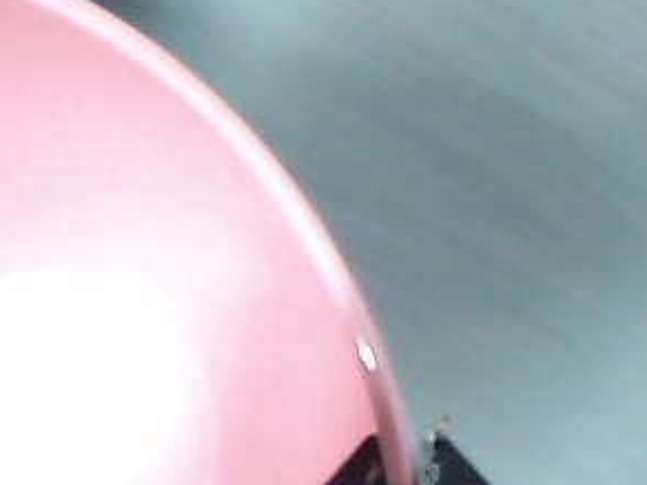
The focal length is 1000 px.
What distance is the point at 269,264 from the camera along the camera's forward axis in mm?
166

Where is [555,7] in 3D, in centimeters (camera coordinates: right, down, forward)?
(7.9, -8.1, 34.0)

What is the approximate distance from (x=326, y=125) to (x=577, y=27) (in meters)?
0.092

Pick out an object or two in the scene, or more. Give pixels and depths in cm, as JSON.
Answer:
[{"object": "red bowl", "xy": [14, 408], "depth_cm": 19.4}]

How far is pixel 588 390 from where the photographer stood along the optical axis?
0.328 m

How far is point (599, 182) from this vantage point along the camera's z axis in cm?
33.4

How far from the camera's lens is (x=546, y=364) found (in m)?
0.329

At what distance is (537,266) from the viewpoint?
332mm

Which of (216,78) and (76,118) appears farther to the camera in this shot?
(216,78)

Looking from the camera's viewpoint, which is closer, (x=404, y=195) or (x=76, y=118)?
(x=76, y=118)

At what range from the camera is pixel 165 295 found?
18.9cm

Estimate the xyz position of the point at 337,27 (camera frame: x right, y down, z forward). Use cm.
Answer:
(0.5, -7.3, 34.1)

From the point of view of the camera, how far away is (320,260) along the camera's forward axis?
0.120 metres

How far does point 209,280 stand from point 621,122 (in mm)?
205

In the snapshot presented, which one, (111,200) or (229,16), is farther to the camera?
(229,16)

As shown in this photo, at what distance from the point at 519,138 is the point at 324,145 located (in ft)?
0.217

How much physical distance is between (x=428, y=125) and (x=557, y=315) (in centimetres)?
7.8

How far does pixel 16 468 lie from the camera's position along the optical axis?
0.637 feet
